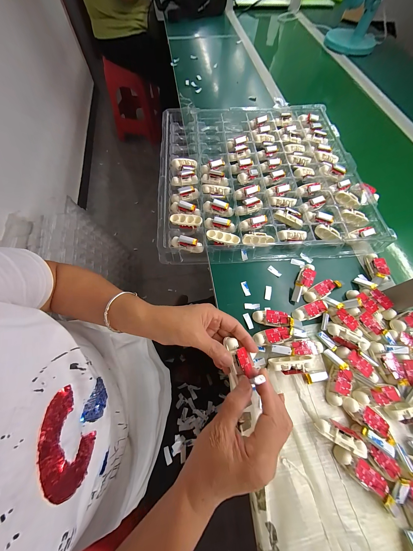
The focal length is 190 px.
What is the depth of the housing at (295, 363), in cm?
28.9
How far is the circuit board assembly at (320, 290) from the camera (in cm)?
34.2
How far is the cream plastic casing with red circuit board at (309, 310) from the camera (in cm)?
32.9
